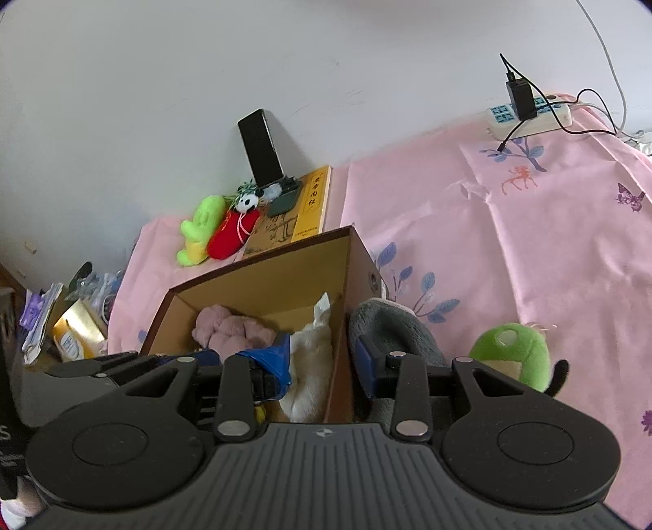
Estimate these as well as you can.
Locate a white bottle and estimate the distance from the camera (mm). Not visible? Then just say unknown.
unknown
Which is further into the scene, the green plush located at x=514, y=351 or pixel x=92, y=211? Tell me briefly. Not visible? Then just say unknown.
Pixel x=92, y=211 is the farther one.
